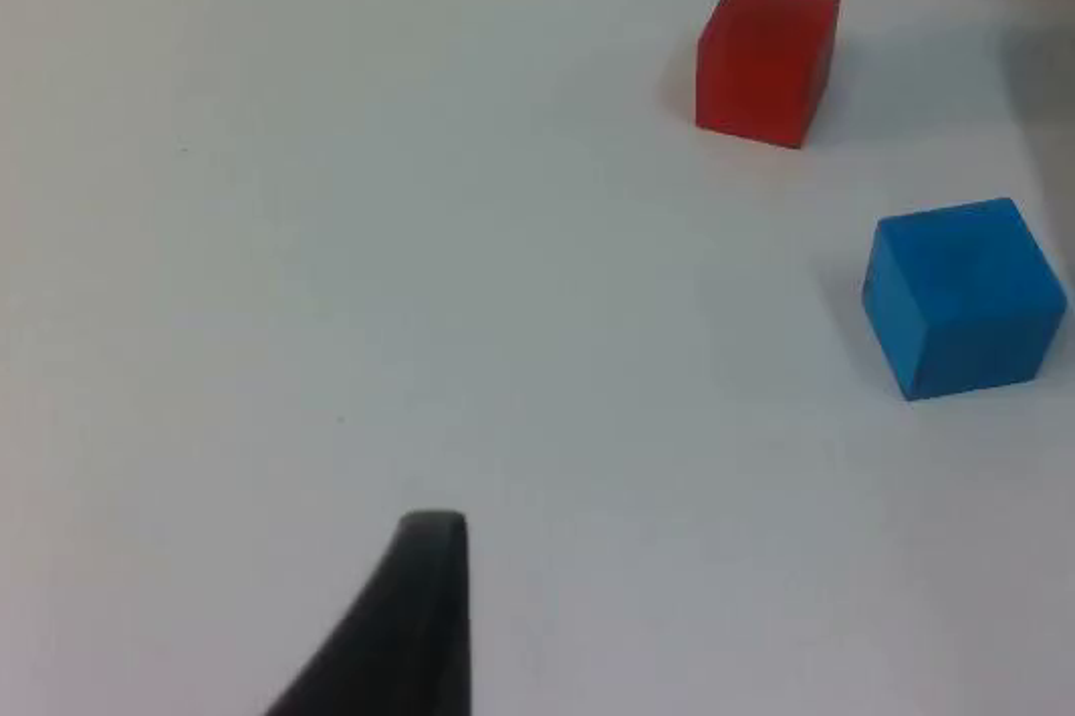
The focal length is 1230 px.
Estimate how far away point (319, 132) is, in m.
0.582
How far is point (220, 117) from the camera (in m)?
0.594
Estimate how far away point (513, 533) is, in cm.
43.9
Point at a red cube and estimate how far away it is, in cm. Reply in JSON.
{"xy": [765, 49], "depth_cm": 51.7}
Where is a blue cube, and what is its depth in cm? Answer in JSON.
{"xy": [963, 293], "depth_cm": 42.8}
